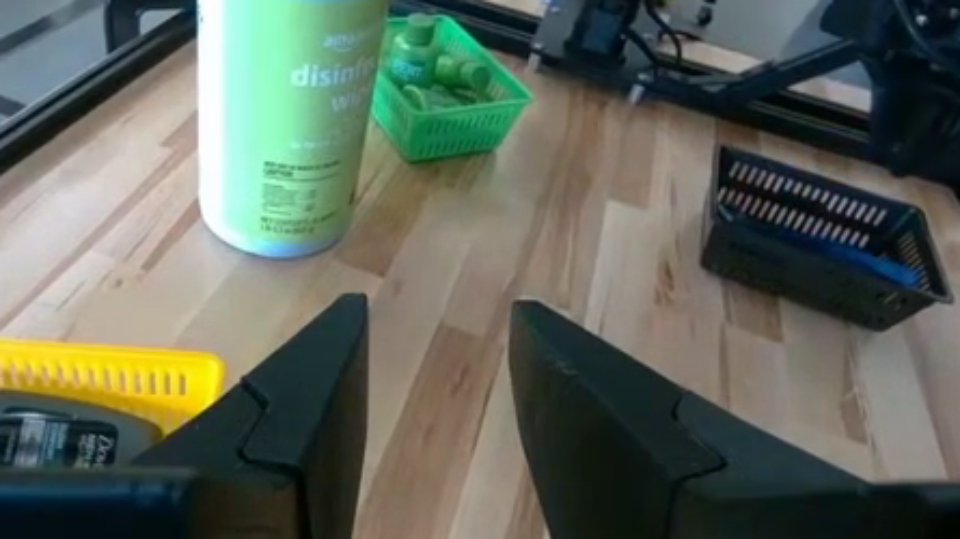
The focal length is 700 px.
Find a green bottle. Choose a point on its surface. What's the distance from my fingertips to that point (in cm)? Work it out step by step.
Where the fingertips would meet: pixel (442, 341), depth ~ 11.0 cm
Green bottle: pixel (413, 44), depth ~ 55.8 cm
Ahead = object depth - fingertip depth = 55.8 - 11.0 = 44.8 cm
Right of the fingertips ~ 1.9 cm
Down from the fingertips ~ -15.9 cm
Total distance = sqrt(ahead**2 + right**2 + down**2) = sqrt(44.8**2 + 1.9**2 + (-15.9)**2) = 47.6 cm
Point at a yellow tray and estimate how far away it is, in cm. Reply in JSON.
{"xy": [149, 382], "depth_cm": 33.1}
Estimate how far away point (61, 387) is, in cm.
32.7
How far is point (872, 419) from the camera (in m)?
0.43
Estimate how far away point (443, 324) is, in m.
0.44
